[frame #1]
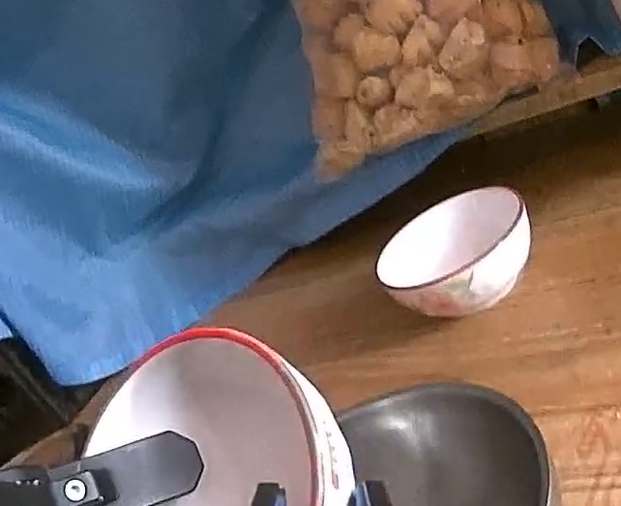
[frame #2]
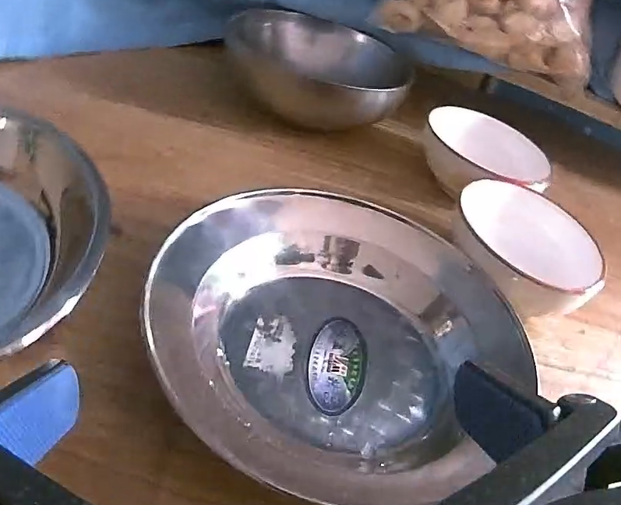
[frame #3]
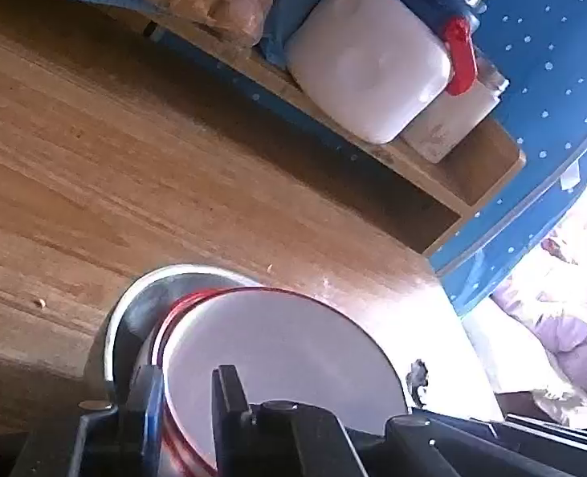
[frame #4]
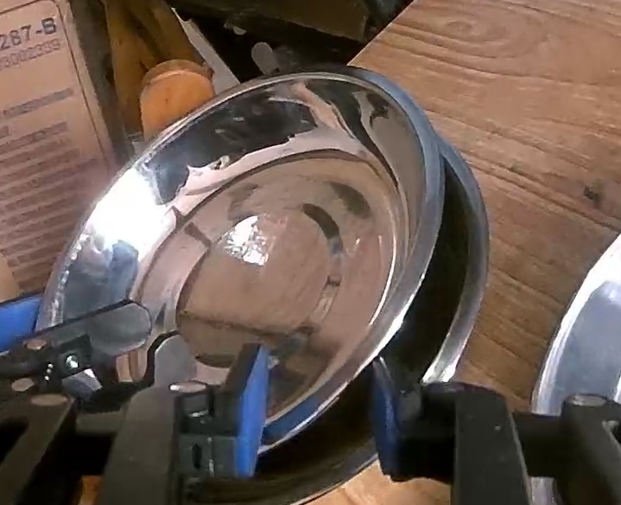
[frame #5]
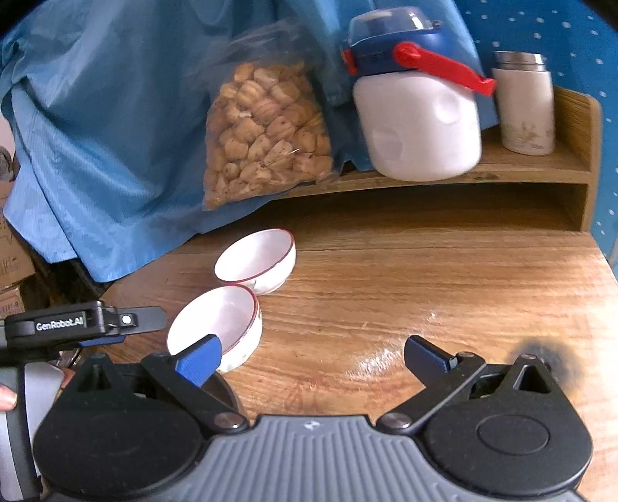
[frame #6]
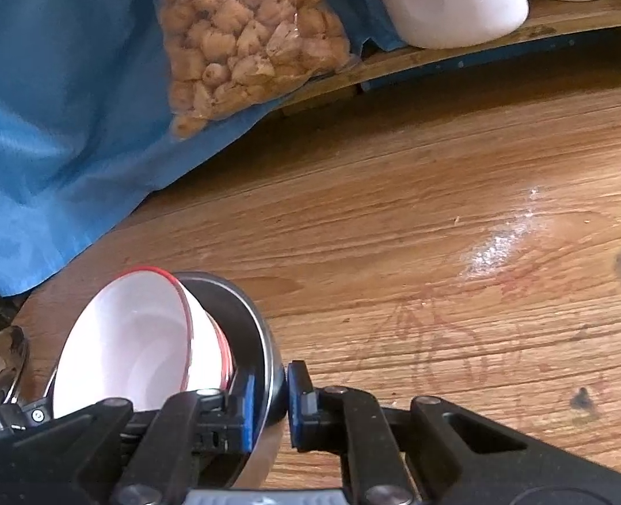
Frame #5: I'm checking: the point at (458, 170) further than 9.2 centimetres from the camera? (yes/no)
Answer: Yes
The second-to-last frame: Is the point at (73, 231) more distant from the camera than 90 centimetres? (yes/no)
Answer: No
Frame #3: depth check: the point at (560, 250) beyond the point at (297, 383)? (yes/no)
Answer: Yes
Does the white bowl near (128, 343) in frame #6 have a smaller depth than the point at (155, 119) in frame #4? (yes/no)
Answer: Yes
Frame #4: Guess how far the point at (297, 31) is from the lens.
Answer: ~47.1 centimetres
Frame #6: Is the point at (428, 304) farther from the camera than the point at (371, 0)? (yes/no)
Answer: No
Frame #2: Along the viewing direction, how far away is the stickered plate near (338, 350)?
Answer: ~23.3 centimetres
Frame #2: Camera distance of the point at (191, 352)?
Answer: ~19.1 centimetres
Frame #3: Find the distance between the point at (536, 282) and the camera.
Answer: ~163.5 centimetres
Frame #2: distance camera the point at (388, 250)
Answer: ~26.5 centimetres
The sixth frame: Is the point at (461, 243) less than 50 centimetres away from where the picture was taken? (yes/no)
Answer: Yes
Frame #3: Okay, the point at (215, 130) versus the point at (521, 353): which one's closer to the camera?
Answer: The point at (215, 130)
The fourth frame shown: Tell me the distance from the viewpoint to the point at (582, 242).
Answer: ~19.3 centimetres
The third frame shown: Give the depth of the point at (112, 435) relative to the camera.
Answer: ~10.0 centimetres
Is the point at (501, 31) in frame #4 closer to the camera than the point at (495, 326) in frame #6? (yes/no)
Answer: No
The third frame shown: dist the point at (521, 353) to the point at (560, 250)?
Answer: ~99.2 centimetres
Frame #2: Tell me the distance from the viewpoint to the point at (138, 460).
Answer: ~17.3 centimetres
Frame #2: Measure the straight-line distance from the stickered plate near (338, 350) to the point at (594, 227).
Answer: ~24.9 centimetres
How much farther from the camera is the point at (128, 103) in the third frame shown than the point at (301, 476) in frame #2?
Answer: 22.0 centimetres
